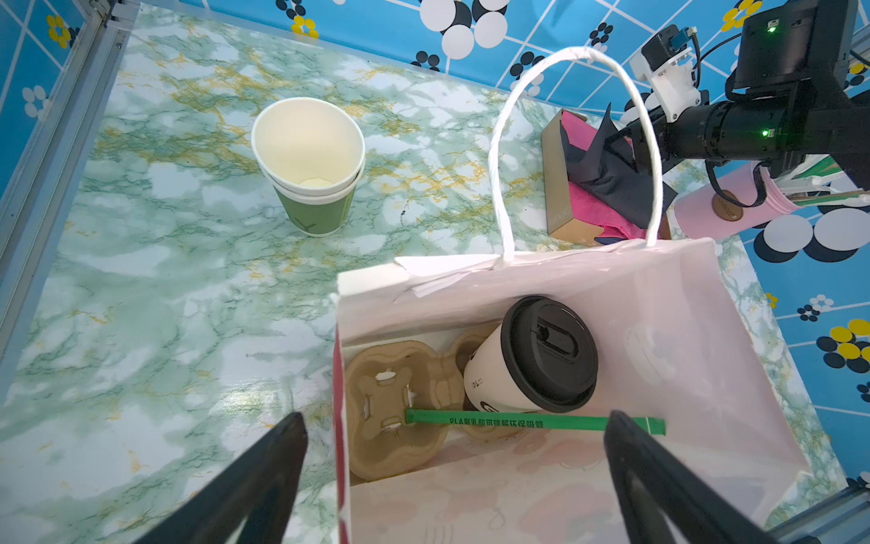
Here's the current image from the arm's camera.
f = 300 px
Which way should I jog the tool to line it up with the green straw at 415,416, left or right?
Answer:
left
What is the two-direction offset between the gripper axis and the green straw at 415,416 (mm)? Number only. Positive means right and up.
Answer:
(-35, -191)
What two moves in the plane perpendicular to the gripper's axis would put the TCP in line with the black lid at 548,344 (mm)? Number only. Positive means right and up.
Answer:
(+77, -77)
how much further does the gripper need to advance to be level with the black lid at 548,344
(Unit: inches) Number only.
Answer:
5
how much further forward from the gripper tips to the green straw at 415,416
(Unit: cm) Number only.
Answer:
15
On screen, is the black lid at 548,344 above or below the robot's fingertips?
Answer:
above
